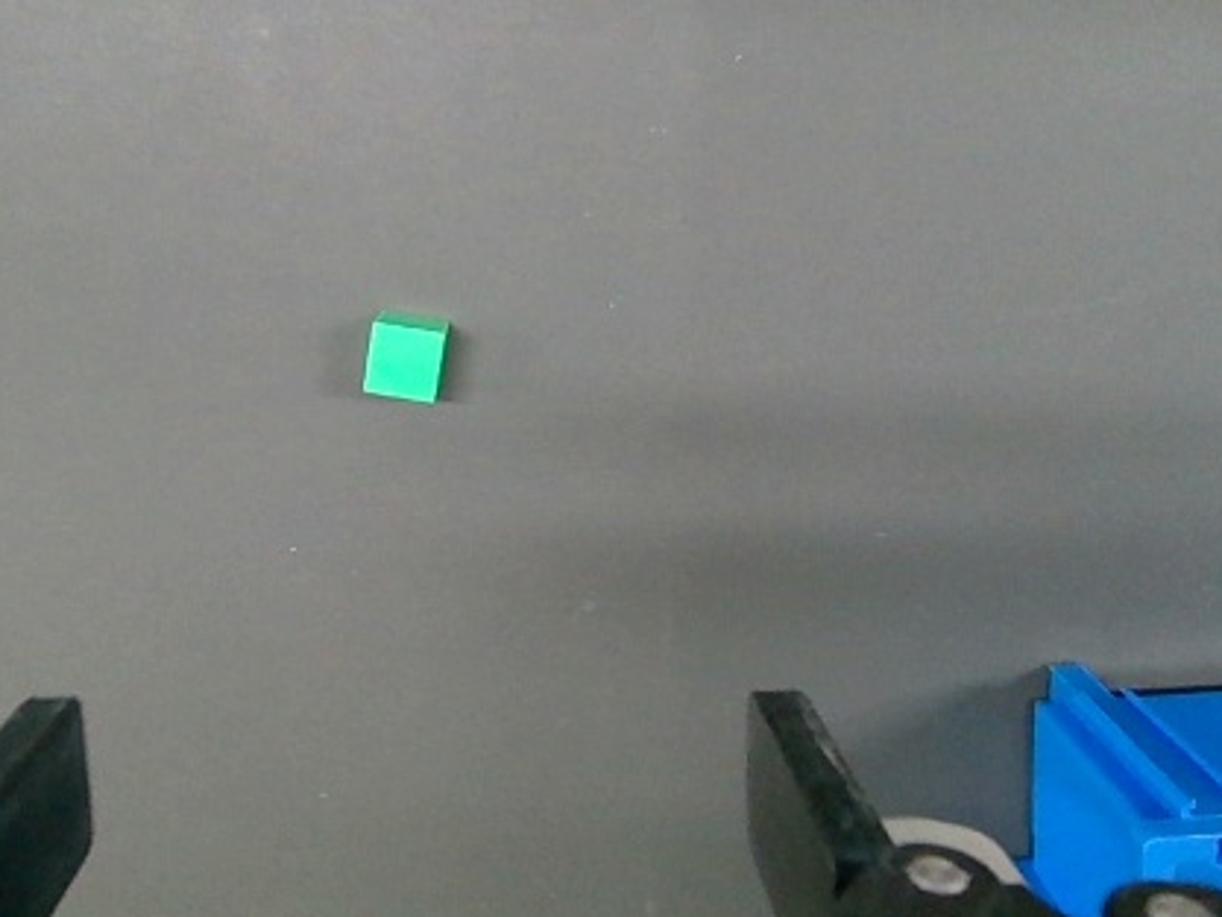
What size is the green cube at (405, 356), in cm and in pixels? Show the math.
True span ≈ 3.8 cm
Endpoints: (399, 396), (412, 318)
Apparent span = √((412 − 399)² + (396 − 318)²) = 79 px
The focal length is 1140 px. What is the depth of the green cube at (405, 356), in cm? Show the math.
Depth = focal length × true span / apparent span = 1140 × 3.8 / 79 = 54.8 cm
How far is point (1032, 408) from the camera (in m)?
0.577
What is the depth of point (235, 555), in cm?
60.4
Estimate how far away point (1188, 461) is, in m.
0.579
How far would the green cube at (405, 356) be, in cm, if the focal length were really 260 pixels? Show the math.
Depth = focal length × true span / apparent span = 260 × 3.8 / 79 = 12.5 cm
